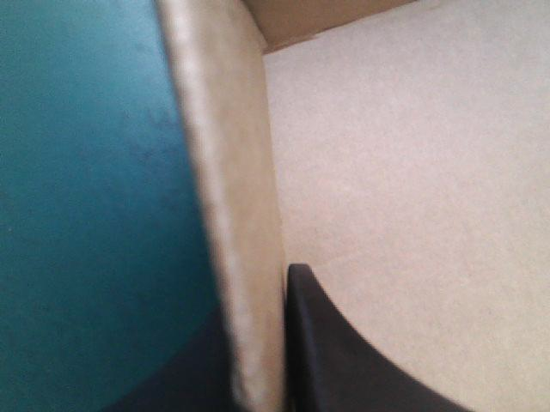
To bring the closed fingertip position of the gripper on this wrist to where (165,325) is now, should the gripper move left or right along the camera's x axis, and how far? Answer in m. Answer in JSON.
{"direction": "left", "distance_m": 0.043}

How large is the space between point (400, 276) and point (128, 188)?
0.110m

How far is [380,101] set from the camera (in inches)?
6.26

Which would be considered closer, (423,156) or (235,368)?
(235,368)

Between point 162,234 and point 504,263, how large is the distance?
13.5cm

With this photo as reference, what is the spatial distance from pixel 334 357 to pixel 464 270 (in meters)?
0.117

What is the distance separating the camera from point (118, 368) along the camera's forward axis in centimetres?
16.6

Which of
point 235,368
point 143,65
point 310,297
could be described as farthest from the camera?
point 143,65

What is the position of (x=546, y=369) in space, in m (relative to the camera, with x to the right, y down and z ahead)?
(0.112, 0.075, 0.174)

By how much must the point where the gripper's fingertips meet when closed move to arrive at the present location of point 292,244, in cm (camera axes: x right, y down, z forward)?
(0.6, -0.9, 4.2)

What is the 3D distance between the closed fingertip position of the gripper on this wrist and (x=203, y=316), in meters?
0.057

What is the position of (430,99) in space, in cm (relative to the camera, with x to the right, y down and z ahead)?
(6.0, -3.2, 16.1)

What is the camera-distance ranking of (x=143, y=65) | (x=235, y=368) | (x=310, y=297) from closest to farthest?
(x=235, y=368) → (x=310, y=297) → (x=143, y=65)

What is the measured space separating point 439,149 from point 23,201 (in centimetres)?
15.7

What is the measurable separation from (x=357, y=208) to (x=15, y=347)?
0.141 metres

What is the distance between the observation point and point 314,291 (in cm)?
9.9

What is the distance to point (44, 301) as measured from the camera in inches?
6.35

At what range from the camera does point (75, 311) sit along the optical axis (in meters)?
0.162

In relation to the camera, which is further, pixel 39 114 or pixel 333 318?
pixel 39 114

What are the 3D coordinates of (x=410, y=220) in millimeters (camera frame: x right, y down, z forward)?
(54, 14, 166)

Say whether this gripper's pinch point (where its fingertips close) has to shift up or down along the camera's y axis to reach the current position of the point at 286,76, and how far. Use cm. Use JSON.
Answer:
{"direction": "up", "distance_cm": 7.1}

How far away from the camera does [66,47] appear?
0.152 meters

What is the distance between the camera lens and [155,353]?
16.6 cm

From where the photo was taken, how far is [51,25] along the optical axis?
0.495 feet

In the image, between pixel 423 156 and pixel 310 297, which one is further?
pixel 423 156

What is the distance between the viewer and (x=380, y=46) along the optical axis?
15.7 centimetres

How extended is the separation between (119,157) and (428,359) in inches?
5.67
